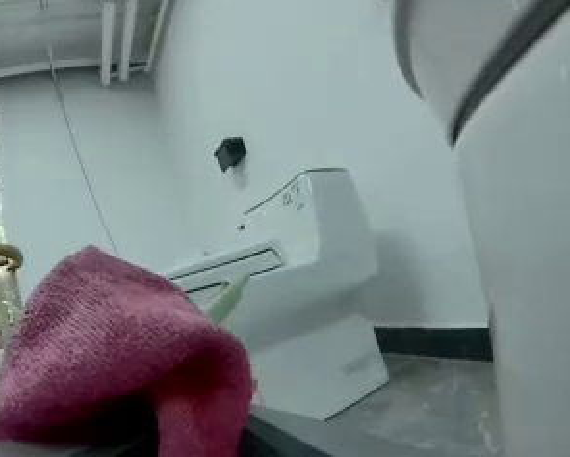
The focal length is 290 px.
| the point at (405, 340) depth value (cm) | 91.0 |
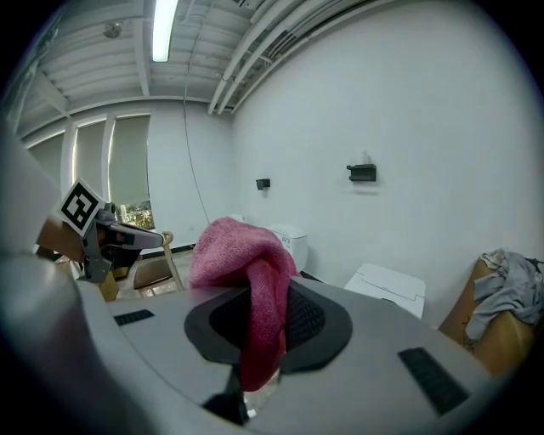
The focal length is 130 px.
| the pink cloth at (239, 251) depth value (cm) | 7.8 |
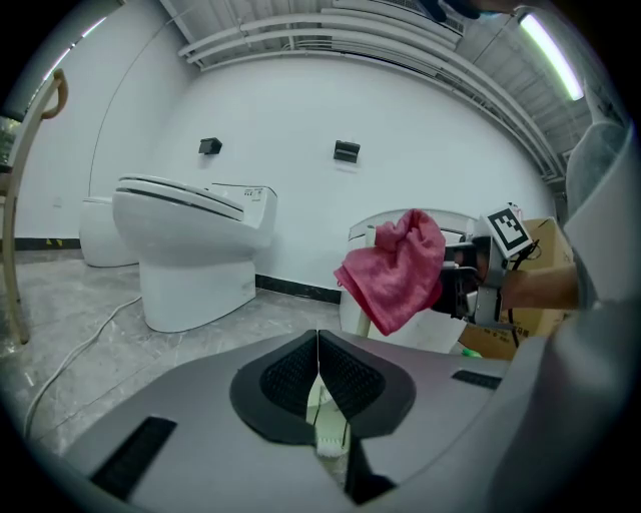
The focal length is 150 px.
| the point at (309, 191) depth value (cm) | 98.1 |
